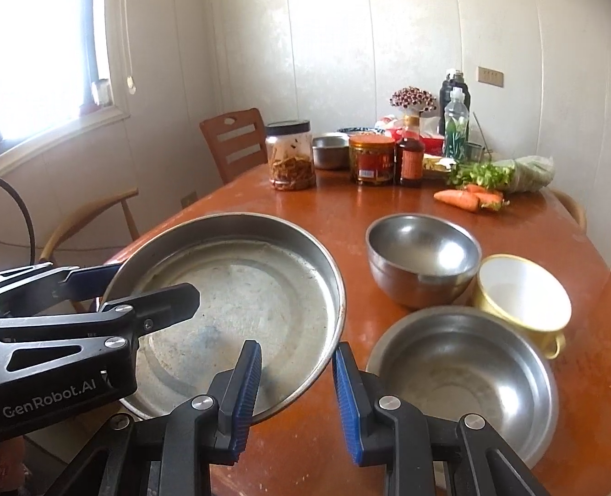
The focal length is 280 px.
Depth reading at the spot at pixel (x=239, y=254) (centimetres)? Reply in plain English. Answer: It's 18.3 cm away.
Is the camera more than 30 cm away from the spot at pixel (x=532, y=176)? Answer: Yes.
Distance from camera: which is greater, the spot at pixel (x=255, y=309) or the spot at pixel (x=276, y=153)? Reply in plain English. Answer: The spot at pixel (x=276, y=153) is the more distant one.
